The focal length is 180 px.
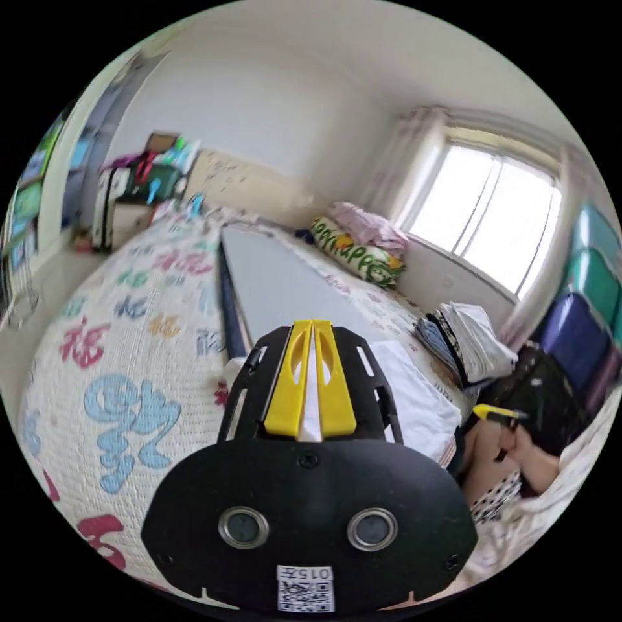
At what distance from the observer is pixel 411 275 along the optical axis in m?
2.619

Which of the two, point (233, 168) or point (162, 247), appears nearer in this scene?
point (162, 247)

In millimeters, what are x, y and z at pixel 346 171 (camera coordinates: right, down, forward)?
(695, -3040, 3022)

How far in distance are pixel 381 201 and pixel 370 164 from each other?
105.3 cm

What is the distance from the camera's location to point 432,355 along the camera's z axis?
1214mm

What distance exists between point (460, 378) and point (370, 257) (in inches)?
69.26

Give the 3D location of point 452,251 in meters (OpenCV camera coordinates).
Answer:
(2.237, -1.078, 2.300)

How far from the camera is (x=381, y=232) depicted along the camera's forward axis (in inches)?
87.12

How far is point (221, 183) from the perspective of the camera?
2.329 metres

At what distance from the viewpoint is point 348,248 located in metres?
2.429

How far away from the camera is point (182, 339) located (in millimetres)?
507

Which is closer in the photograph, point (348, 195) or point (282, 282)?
point (282, 282)

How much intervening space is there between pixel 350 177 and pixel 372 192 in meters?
0.665

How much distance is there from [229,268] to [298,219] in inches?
109.84

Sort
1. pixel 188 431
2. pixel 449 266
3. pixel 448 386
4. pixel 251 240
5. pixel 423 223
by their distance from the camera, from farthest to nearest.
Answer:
pixel 423 223
pixel 449 266
pixel 251 240
pixel 448 386
pixel 188 431

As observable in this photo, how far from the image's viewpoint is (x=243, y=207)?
2.714 metres

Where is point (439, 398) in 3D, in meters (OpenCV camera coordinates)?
(0.596, 0.376, 0.688)

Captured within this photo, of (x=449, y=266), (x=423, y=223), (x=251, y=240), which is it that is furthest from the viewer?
(x=423, y=223)

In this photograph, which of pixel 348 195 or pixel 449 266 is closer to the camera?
pixel 449 266

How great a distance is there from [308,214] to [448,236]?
8.563 ft

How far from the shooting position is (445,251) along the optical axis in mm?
2275

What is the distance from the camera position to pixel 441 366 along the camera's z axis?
1116 mm

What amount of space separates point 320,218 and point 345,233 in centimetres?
73.6
